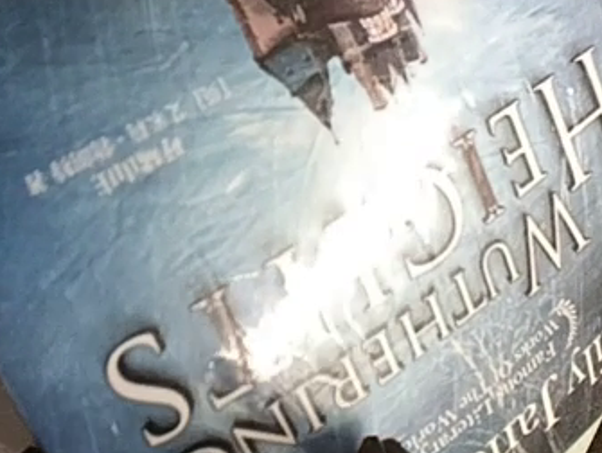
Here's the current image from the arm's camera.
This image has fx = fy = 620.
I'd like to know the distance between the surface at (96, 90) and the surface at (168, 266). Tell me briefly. Roughly 2.6 centimeters in a straight line.
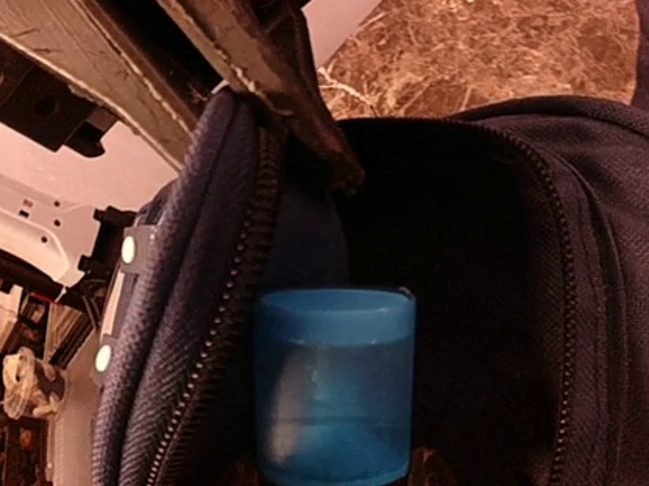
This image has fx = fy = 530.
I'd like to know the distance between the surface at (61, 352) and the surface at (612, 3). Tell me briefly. Roughly 95.3 centimeters in a straight line.
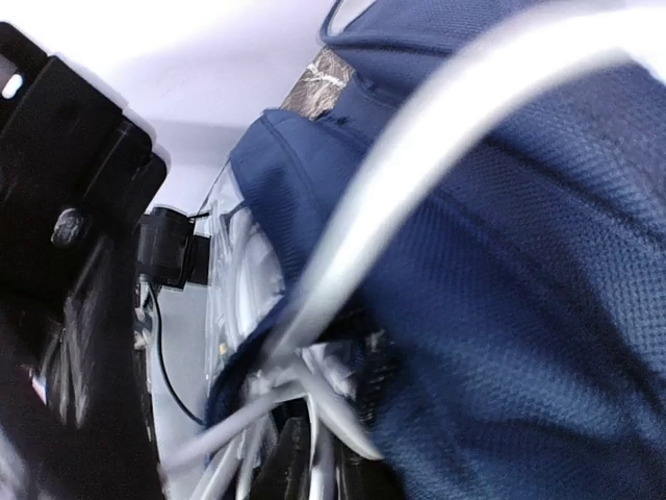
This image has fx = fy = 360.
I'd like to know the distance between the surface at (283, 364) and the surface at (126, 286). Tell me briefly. Roughly 3.9 centimeters in a straight line.
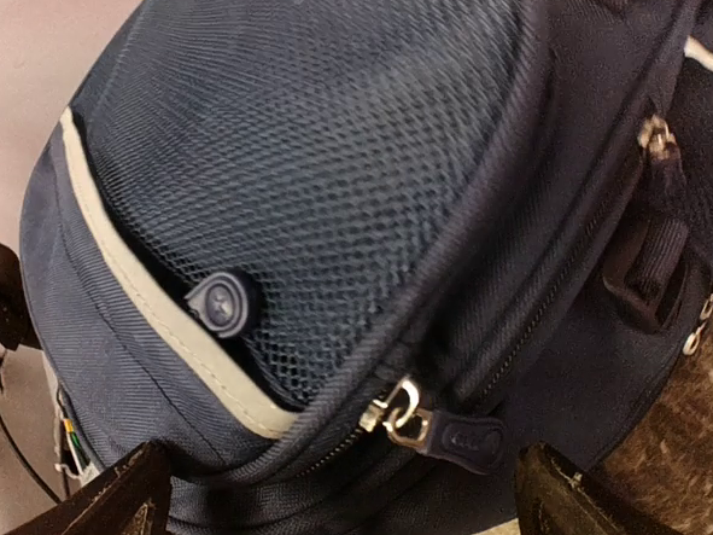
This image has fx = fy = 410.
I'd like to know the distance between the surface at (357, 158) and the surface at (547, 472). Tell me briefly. Roughly 8.0 centimeters in a straight line.
